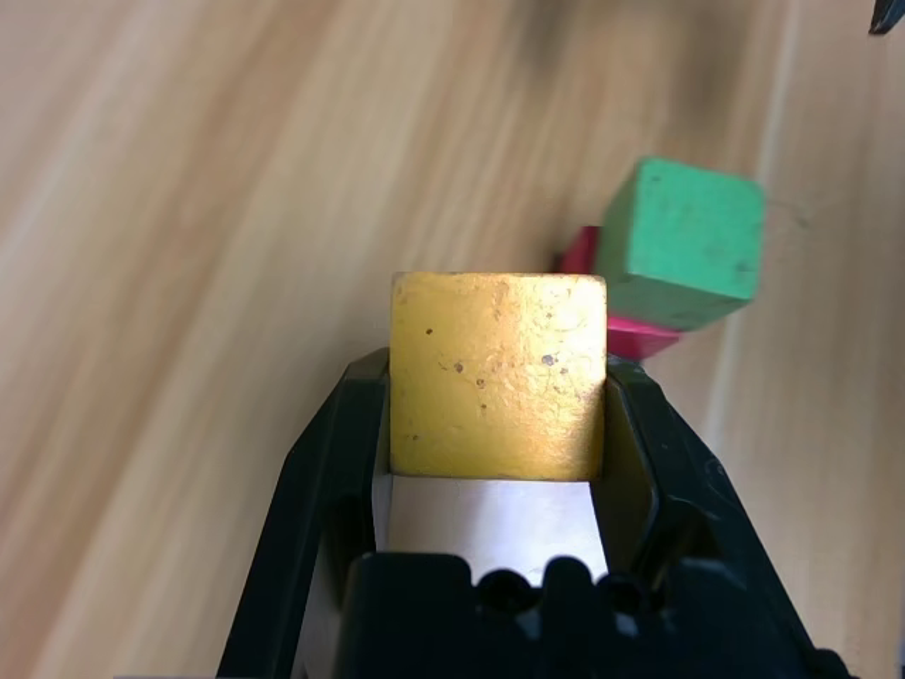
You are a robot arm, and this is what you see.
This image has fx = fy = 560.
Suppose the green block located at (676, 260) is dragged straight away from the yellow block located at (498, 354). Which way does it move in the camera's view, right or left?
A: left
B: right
B
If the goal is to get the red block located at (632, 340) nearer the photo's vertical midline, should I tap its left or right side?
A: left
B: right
B
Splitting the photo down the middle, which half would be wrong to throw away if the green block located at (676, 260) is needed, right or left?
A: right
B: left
A
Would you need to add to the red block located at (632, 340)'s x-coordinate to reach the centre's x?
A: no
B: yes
A
